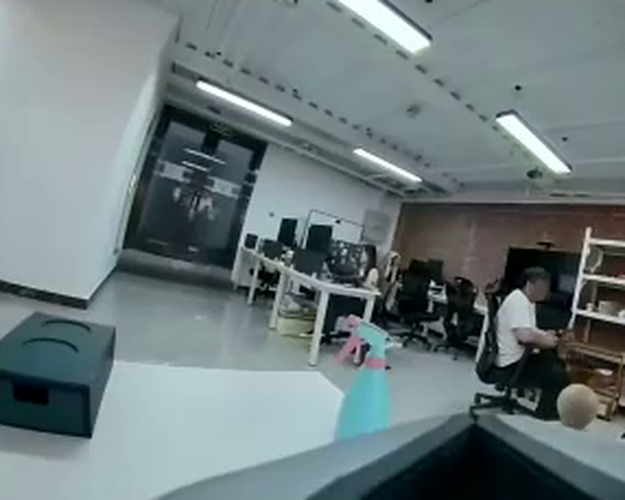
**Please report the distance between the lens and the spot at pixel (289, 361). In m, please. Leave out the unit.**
2.989

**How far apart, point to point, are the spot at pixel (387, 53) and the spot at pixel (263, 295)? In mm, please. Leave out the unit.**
3910

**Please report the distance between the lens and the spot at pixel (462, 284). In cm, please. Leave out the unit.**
404.9

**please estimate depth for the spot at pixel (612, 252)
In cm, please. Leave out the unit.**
270.8

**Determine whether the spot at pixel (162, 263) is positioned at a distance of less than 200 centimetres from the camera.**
no

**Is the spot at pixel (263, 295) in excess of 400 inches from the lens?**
no

